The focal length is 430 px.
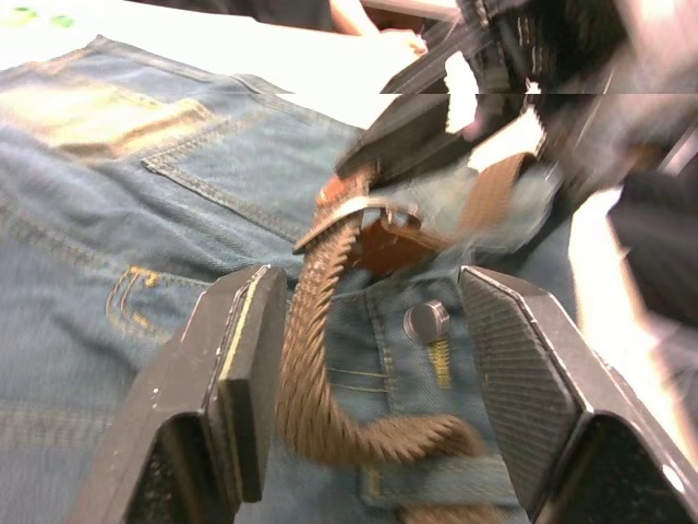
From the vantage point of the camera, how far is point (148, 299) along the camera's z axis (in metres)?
0.198

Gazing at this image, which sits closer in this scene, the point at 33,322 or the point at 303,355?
the point at 303,355

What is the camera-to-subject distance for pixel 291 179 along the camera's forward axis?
0.300 metres

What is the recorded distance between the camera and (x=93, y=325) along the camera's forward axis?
18.4cm

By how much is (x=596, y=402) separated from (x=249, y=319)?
0.054m

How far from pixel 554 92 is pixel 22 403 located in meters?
0.228

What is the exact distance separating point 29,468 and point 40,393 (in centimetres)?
2.8

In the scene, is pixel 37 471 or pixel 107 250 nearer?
pixel 37 471

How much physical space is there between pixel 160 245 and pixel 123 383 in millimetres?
80

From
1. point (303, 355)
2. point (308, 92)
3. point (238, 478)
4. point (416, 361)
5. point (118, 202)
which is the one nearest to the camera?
point (238, 478)

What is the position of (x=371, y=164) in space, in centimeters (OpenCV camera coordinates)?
(1.0, -3.9, 17.4)

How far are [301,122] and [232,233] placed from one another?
0.176 meters

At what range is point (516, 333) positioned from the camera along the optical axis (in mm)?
75

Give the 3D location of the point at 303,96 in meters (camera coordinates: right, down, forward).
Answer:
(-0.043, -0.165, 0.432)

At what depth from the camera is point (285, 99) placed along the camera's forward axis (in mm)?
417

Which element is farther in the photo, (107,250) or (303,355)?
(107,250)

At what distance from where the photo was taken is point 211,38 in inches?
21.80

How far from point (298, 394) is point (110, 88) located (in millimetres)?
384

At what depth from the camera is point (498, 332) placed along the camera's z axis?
8.4 centimetres

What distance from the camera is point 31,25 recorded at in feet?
1.658

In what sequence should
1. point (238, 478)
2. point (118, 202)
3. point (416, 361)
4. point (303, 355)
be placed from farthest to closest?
point (118, 202) > point (416, 361) > point (303, 355) > point (238, 478)

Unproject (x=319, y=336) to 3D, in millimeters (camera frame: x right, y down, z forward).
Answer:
(-8, 22, 124)

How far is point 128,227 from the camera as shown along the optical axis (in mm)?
228
